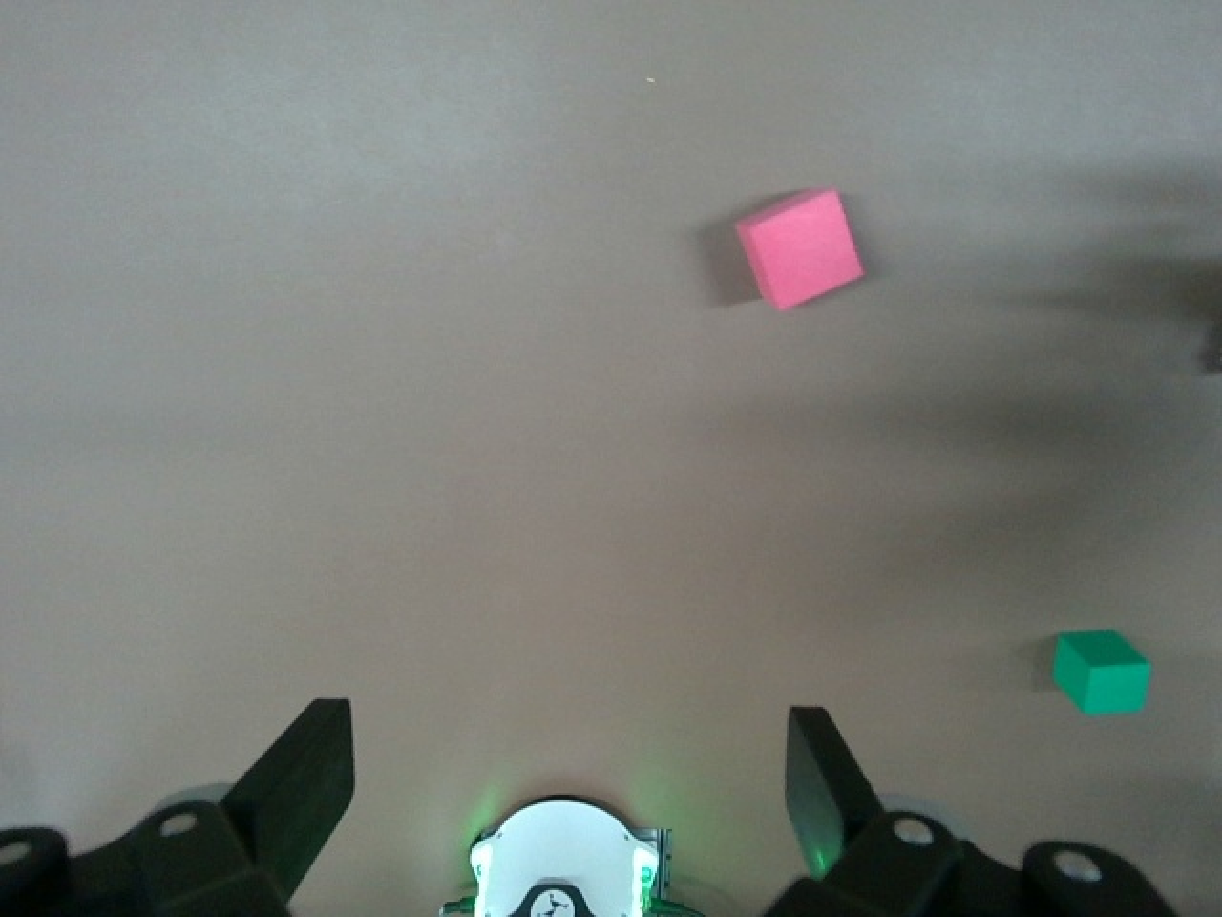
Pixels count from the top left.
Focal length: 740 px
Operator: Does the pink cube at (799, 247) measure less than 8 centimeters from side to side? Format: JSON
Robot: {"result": true}
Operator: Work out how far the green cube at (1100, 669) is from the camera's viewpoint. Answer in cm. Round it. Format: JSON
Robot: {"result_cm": 61}
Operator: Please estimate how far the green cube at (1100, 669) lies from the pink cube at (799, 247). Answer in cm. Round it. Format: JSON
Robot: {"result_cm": 44}
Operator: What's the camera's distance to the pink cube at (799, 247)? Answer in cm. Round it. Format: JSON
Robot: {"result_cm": 48}
